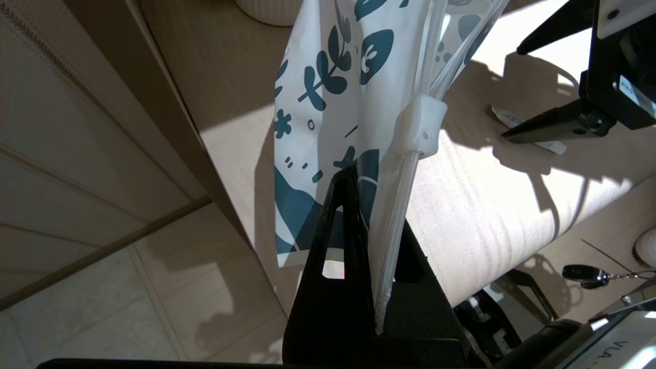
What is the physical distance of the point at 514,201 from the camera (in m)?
0.276

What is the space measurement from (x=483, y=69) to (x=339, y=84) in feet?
0.787

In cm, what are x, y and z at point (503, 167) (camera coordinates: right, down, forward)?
(15.0, -1.8, 28.2)

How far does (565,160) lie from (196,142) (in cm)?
31.4

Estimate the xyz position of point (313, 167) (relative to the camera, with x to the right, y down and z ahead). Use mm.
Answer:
(-6, -9, 133)

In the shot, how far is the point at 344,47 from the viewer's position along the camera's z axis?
0.123 meters

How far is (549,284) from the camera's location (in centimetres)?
109.3

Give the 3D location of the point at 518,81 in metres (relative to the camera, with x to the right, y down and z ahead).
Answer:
(0.179, -0.101, 0.311)

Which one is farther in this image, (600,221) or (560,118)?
(600,221)

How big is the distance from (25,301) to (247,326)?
63.8cm

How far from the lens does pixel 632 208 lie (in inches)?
47.58

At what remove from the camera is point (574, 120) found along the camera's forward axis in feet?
0.751

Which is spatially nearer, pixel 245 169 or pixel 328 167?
pixel 328 167

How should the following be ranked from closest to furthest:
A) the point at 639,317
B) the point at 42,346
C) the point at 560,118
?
1. the point at 560,118
2. the point at 639,317
3. the point at 42,346

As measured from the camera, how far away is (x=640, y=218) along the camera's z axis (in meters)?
1.203

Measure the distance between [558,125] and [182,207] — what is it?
0.986 m

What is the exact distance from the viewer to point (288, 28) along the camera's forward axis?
0.947 ft

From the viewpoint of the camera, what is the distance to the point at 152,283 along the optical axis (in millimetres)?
1010

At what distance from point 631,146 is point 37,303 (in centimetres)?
135.3

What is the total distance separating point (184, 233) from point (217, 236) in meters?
0.105

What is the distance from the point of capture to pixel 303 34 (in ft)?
0.453

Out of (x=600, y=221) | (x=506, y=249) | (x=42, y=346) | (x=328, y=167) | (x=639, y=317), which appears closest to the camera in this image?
(x=328, y=167)

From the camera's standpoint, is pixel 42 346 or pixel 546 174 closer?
pixel 546 174
